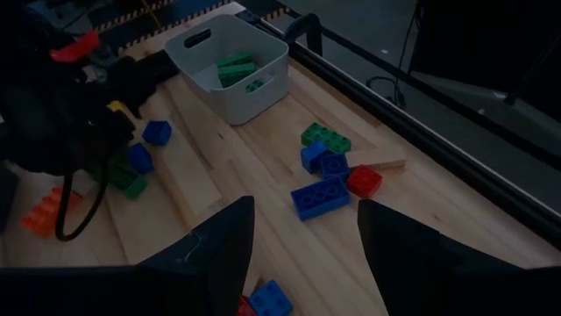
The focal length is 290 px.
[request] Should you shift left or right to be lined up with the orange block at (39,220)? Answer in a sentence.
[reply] To center on the orange block at (39,220), the arm must translate left.
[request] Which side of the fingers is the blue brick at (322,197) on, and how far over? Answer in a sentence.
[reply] The sideways correction needed to align the end effector with the blue brick at (322,197) is 3.6 centimeters to the right.
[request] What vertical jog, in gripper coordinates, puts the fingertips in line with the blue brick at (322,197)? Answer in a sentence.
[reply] The up/down move of the end effector in its own frame that lines it up with the blue brick at (322,197) is 10.7 centimeters down.
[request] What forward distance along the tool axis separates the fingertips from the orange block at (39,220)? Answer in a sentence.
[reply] Projected onto the approach axis, the distance from the fingertips to the orange block at (39,220) comes to 22.0 centimeters.
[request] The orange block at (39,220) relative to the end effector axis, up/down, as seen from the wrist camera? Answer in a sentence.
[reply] The up/down move of the end effector in its own frame that lines it up with the orange block at (39,220) is 14.9 centimeters down.
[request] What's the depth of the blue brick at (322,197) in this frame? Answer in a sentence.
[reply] The depth of the blue brick at (322,197) is 34.2 centimeters.
